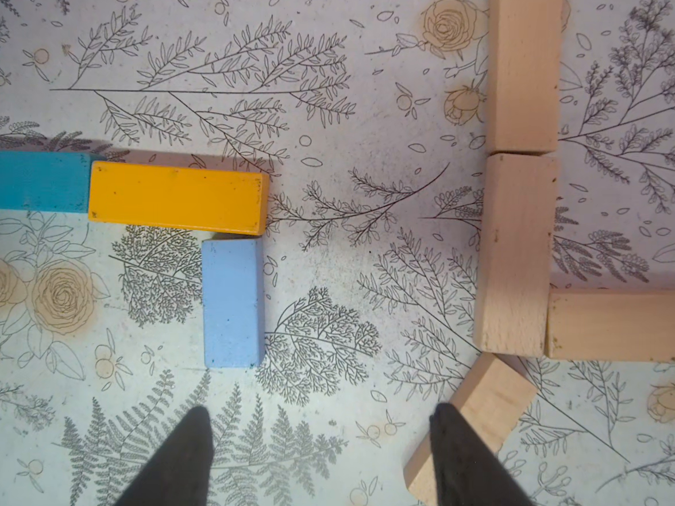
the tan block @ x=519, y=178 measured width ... 32 mm.
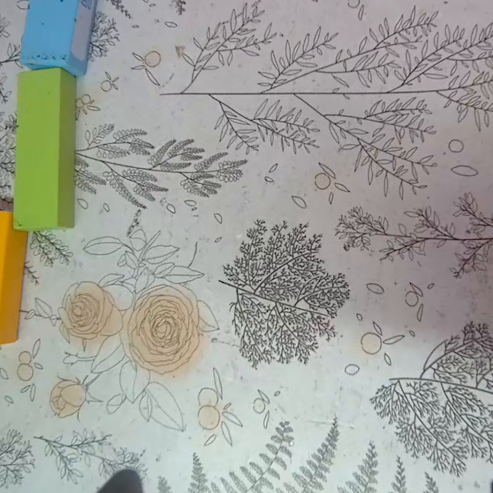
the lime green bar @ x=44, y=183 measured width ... 28 mm.
